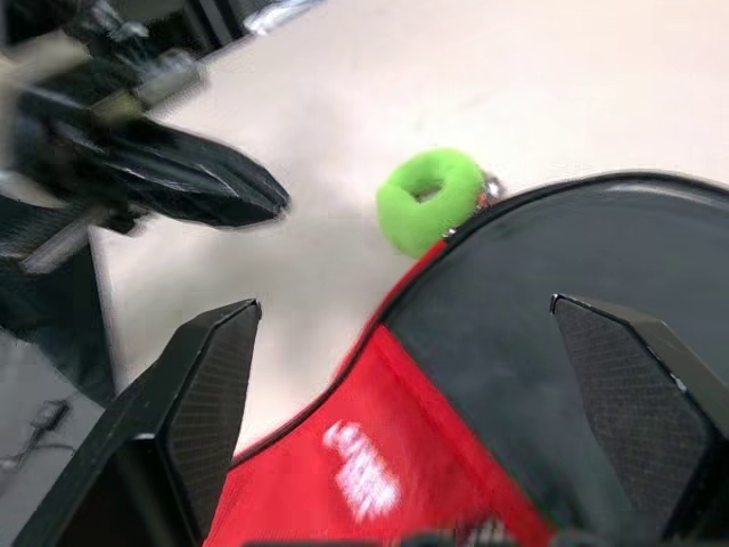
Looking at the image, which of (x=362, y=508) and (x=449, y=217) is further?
(x=449, y=217)

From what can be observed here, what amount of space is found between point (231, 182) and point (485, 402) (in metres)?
0.13

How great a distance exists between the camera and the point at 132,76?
161mm

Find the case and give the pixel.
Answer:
(537, 375)

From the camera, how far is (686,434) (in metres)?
0.06

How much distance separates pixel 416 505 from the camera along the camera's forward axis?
0.16 meters

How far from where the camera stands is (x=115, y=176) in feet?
0.52

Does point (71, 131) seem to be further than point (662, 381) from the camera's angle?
Yes

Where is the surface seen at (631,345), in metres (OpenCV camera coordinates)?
(0.046, 0.012, 0.075)

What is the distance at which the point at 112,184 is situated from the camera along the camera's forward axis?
0.533ft

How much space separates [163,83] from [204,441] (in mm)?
149

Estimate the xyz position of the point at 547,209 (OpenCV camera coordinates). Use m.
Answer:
(0.098, -0.033, 0.231)

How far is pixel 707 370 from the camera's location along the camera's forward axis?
0.220 ft

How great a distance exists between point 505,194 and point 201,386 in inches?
9.91

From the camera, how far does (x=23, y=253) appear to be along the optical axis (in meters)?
0.15

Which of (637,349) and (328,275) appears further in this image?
(328,275)

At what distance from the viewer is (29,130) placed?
15.1 cm

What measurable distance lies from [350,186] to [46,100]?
0.20 meters
